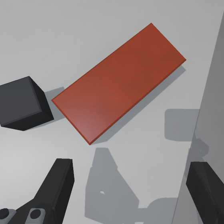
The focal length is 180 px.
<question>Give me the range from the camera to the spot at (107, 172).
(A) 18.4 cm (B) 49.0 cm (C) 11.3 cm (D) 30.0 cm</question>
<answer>A</answer>
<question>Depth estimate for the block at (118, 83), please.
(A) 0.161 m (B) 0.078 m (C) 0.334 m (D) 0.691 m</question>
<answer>A</answer>
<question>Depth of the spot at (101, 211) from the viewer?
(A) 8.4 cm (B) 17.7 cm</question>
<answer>B</answer>
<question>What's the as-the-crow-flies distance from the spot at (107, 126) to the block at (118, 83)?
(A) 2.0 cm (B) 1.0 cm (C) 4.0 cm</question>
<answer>C</answer>
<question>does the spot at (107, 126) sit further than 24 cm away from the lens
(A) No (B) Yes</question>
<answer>A</answer>
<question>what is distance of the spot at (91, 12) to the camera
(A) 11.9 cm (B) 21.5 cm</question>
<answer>B</answer>
